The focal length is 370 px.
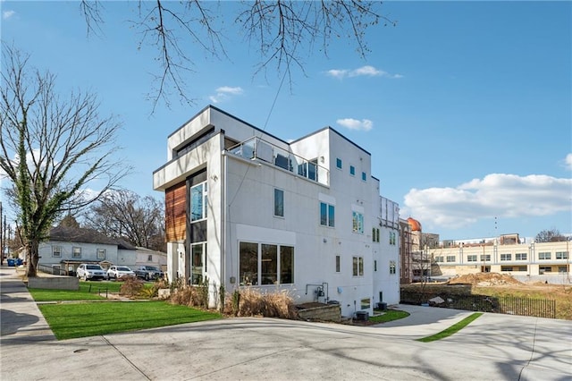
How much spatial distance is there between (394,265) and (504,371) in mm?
27778

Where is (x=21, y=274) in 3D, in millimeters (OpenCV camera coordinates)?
(-21644, 6848, 30016)

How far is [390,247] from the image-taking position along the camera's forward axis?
3253 cm

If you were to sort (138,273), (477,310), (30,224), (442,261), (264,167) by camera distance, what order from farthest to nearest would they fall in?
(442,261) > (138,273) > (477,310) > (30,224) > (264,167)

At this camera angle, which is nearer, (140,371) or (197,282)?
(140,371)

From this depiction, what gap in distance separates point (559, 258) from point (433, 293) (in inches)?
1642

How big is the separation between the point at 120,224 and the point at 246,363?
58.9 m

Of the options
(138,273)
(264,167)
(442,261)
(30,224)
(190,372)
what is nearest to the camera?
(190,372)

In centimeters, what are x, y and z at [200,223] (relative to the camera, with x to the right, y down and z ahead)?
(-362, 138, 1553)

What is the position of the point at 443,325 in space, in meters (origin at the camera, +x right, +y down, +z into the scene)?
(8.78, 7.53, 20.38)

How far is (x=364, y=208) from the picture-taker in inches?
942

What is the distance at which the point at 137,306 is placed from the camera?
1333cm

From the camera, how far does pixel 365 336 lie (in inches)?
387

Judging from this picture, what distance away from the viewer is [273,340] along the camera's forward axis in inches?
319

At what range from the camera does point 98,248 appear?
4516 cm

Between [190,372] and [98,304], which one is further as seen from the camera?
[98,304]

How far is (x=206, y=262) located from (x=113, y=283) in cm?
1678

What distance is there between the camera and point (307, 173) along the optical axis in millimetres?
19516

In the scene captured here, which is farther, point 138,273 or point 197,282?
point 138,273

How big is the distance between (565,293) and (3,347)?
4095cm

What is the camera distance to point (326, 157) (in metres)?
20.7

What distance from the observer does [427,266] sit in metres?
61.6

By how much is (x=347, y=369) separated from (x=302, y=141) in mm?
17273
